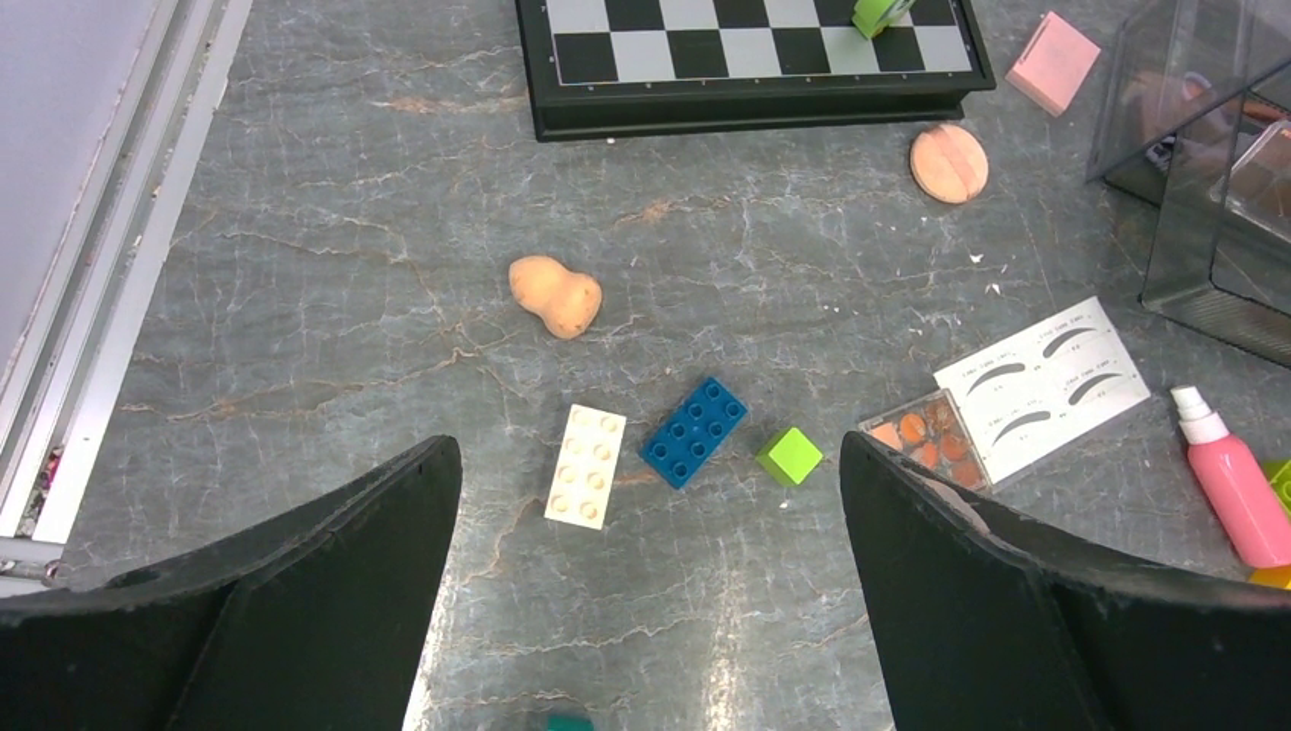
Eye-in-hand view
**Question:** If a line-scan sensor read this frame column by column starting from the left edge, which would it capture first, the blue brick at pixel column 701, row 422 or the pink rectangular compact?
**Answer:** the blue brick

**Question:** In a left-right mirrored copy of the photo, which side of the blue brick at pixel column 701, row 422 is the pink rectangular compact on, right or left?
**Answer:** left

